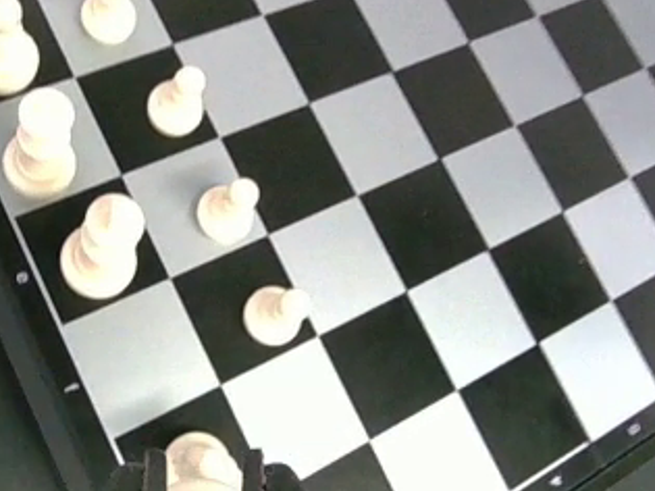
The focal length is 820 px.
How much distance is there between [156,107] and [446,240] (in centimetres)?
9.6

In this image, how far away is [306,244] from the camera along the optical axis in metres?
0.235

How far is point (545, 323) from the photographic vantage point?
0.854ft

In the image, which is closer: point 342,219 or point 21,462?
point 21,462

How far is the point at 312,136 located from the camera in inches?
9.65

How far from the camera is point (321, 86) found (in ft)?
0.823

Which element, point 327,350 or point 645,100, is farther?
point 645,100

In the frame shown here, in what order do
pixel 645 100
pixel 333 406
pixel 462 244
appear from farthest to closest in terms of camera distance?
pixel 645 100
pixel 462 244
pixel 333 406

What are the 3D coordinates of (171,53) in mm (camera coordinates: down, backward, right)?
(-56, -234, -46)

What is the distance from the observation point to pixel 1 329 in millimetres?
198

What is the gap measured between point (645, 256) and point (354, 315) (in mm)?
107

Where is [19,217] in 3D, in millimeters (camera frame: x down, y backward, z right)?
(-7, -205, -80)

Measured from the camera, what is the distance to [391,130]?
256mm

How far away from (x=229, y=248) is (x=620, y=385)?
0.130 metres

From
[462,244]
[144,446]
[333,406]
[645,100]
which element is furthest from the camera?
[645,100]

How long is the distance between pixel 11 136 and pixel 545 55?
180mm

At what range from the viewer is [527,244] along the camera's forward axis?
10.44 inches

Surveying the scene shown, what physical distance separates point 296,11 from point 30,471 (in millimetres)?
156

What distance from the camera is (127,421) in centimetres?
20.3

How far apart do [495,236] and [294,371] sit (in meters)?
0.080

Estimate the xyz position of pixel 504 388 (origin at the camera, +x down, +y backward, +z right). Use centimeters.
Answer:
(4.1, -24.9, 5.1)

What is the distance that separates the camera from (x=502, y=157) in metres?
0.270

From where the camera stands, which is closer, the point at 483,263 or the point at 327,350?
the point at 327,350
